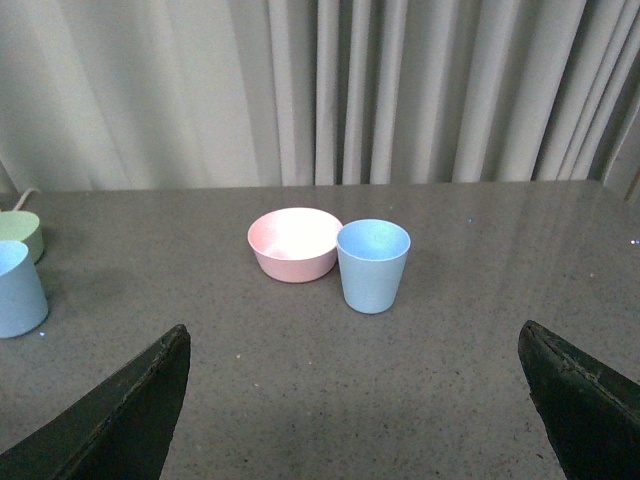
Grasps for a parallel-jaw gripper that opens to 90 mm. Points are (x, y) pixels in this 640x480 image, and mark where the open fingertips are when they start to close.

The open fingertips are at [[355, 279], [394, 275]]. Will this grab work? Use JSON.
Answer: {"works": false, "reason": "too_narrow"}

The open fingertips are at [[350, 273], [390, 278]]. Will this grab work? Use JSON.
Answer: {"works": false, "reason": "too_narrow"}

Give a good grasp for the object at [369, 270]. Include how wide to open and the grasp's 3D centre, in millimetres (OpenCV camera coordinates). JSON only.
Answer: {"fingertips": [[329, 275], [412, 281]], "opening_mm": 85, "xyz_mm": [51, 34, 409]}

